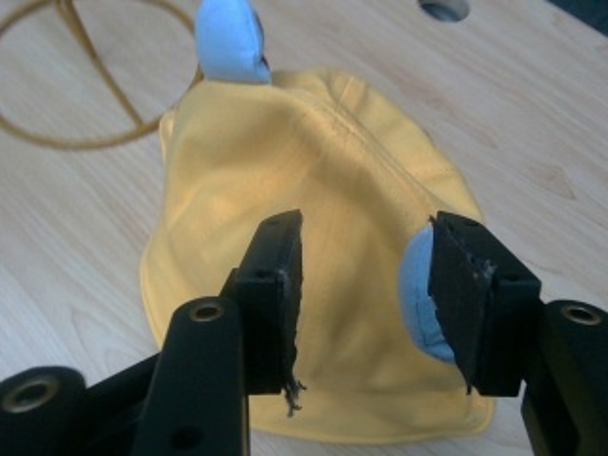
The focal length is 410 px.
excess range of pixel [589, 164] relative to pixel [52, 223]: 0.05 meters
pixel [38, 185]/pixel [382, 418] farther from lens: Pixel [38, 185]
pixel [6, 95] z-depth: 0.30 meters
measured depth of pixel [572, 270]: 0.27 meters
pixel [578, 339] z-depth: 0.06 meters
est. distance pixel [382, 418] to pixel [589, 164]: 0.25 meters
